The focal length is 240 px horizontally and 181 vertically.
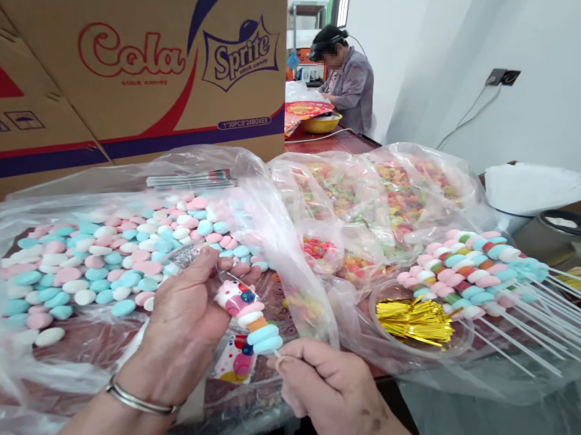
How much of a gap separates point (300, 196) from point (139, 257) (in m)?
0.292

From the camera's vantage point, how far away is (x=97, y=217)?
0.381m

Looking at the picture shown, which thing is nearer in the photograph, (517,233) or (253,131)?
(517,233)

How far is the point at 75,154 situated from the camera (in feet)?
1.421

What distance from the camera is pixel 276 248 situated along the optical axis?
32.6 centimetres

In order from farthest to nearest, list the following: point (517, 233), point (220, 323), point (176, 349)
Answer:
point (517, 233)
point (220, 323)
point (176, 349)

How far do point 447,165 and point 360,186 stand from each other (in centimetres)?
23.1

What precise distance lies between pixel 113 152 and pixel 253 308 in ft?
1.525

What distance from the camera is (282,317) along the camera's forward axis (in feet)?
1.028

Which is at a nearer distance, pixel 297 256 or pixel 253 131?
pixel 297 256

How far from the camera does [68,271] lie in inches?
13.40

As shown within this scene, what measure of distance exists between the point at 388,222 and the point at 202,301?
14.76 inches

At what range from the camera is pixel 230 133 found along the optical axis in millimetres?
567

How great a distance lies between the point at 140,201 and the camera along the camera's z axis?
0.420 metres

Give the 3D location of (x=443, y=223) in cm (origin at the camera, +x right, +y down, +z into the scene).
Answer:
(30.8, 1.5, 46.0)

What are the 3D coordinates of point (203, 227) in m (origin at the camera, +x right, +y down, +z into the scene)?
(-0.141, 0.022, 0.390)

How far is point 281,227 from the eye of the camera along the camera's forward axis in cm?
33.8

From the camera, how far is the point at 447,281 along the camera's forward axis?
30.9cm

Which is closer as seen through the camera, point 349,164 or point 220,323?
point 220,323

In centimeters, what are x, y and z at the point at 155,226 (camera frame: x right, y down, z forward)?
(-22.4, 2.0, 40.1)

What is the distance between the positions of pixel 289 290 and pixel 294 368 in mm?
135

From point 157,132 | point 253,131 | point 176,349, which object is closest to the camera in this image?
point 176,349

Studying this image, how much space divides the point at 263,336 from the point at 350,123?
1.903 m
